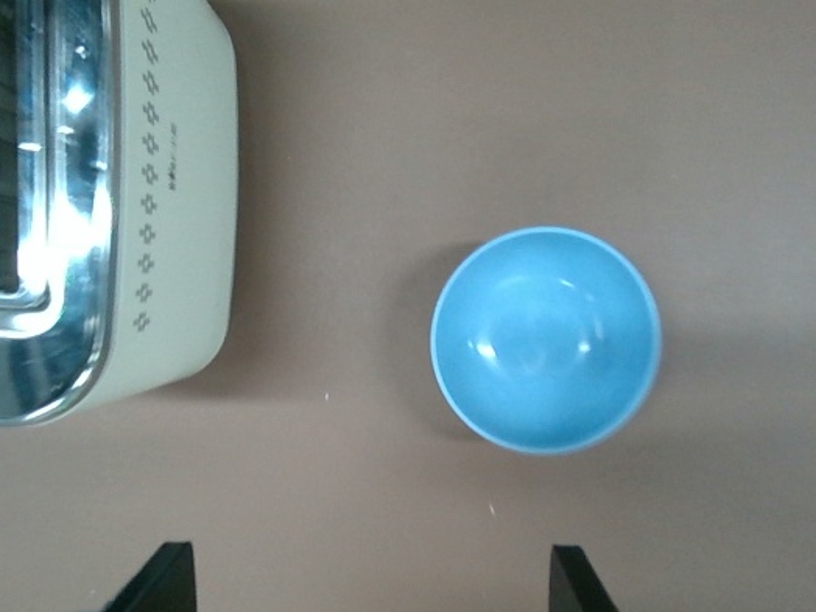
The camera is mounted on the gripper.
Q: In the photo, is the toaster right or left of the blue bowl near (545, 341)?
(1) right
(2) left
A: (2)
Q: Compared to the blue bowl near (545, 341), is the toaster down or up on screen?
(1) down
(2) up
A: (2)
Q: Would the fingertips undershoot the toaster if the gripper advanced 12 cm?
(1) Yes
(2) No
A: (2)
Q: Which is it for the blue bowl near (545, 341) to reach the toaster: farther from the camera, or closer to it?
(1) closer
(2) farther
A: (1)
